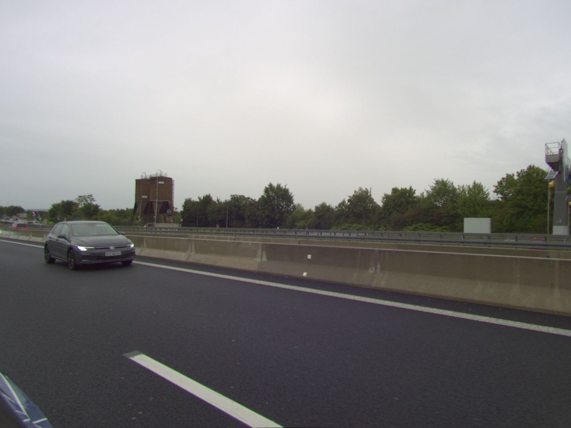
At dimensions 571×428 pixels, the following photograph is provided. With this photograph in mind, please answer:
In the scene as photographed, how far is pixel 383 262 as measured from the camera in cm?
732

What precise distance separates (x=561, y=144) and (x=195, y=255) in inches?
1221

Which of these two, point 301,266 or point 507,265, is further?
point 301,266

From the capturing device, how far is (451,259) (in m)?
6.38

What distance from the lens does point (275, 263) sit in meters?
9.39

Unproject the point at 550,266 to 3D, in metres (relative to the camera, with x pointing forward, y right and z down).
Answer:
(5.43, 4.11, 0.80)

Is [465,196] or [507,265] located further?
[465,196]

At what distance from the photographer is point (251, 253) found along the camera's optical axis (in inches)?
396

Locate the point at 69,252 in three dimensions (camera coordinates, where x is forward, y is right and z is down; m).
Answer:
(11.40, -6.80, 1.18)

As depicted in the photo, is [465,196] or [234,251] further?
[465,196]

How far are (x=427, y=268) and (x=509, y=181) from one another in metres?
62.4

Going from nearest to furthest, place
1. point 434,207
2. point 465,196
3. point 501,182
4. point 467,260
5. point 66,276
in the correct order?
point 467,260, point 66,276, point 501,182, point 465,196, point 434,207

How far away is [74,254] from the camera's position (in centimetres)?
1143

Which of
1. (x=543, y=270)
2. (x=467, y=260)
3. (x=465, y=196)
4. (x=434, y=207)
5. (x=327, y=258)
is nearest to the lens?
(x=543, y=270)

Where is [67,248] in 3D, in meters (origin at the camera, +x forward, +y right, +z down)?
(11.66, -7.01, 1.08)

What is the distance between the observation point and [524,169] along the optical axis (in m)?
57.7

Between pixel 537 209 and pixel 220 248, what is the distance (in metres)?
58.1

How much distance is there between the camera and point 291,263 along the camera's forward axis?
8.97m

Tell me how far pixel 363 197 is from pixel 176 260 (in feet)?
162

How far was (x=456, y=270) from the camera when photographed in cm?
637

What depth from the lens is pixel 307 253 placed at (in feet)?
28.6

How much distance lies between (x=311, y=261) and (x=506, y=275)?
4.12 meters

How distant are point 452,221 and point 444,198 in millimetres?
5483
